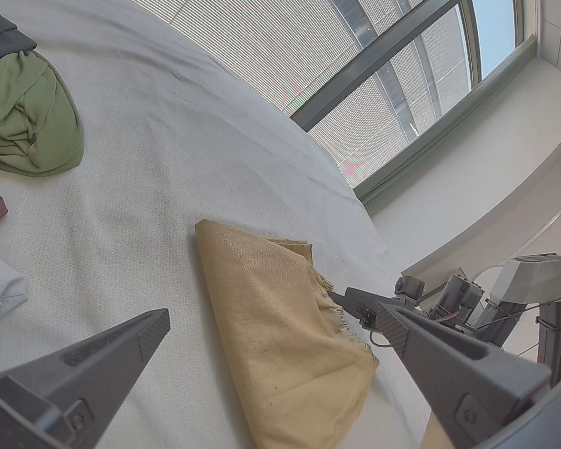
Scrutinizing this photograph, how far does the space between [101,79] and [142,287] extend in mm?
289

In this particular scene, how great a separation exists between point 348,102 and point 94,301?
160.8 centimetres

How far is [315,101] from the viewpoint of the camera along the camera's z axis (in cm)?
132.5

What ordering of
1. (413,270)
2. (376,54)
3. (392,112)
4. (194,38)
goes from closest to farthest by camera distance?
(194,38) → (376,54) → (392,112) → (413,270)

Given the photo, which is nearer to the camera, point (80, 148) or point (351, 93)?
point (80, 148)

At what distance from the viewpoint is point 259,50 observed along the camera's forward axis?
0.97 meters

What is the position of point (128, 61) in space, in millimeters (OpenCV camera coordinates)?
(-271, -285, 278)

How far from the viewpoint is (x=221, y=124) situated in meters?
0.43

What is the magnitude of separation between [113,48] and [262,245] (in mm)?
433

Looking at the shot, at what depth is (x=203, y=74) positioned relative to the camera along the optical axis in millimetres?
545

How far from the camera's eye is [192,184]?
0.27 m

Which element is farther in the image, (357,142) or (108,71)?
(357,142)

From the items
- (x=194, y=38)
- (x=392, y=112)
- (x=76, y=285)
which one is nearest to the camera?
(x=76, y=285)

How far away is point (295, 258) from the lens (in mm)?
280

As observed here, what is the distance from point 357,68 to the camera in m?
1.16

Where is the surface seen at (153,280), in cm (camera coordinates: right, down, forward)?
(-10.4, 4.9, 16.7)

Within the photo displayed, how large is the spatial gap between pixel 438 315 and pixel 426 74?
1.81 meters

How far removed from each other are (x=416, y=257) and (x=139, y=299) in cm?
208.2

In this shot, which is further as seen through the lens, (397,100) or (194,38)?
(397,100)

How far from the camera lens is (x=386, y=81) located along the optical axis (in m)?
1.26

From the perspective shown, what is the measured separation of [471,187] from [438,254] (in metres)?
0.65

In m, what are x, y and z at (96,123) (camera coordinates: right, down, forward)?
(-0.206, -0.109, 0.184)

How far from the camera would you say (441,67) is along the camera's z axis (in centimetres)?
124.1
